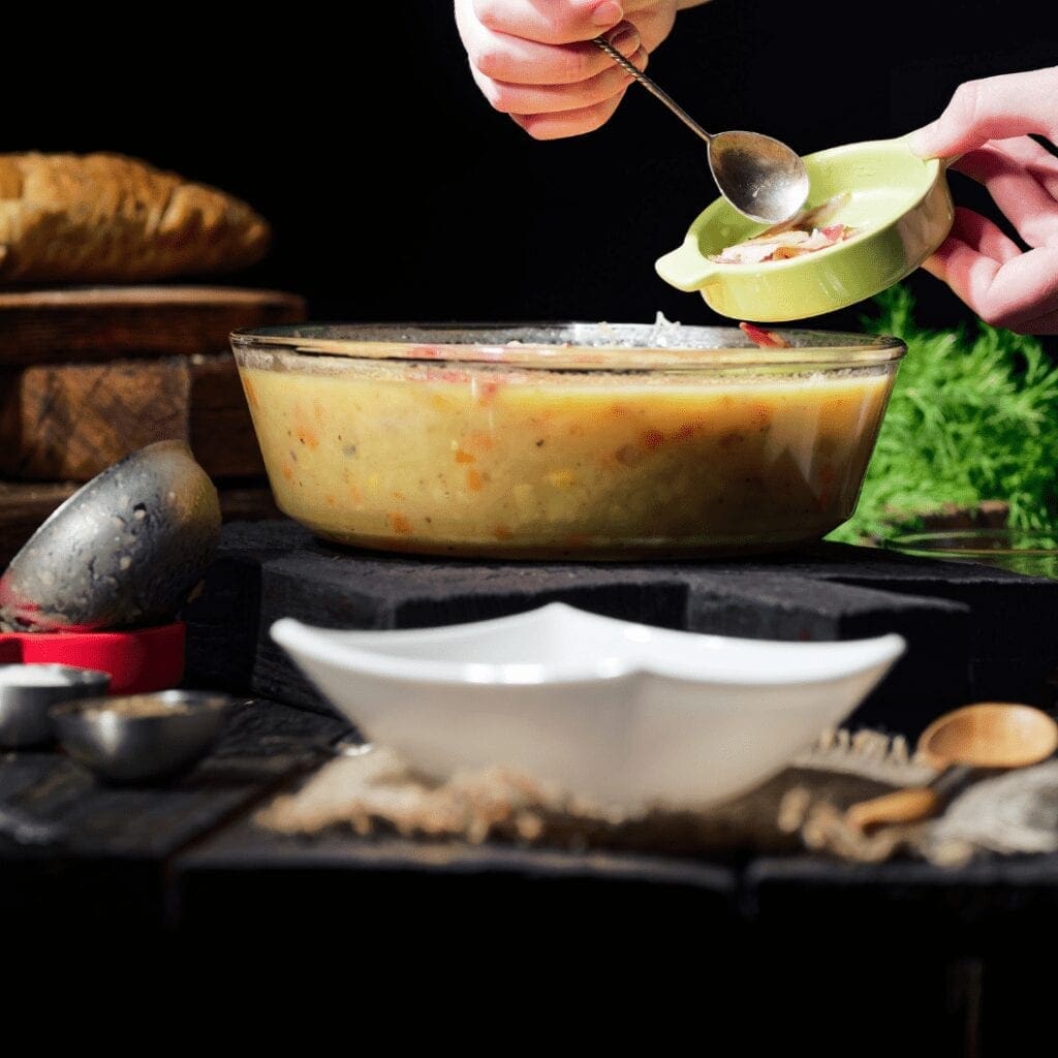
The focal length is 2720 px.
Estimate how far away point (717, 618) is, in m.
0.973
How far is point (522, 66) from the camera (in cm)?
111.7
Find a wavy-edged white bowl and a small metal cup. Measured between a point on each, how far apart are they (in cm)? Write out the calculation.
Wavy-edged white bowl: at (593, 698), depth ≈ 82.2 cm
Small metal cup: at (141, 734), depth ≈ 87.9 cm
Gap in the image plane ≈ 14.6 cm
Depth gap = 87.9 − 82.2 = 5.7 cm
Total distance = √(gap in the image plane² + depth gap²) = √(14.6² + 5.7²) = 15.7 cm
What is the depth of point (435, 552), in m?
1.040
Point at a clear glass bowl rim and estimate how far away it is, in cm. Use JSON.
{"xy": [574, 348], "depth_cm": 99.6}
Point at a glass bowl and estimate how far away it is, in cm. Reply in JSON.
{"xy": [565, 437], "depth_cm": 100.4}
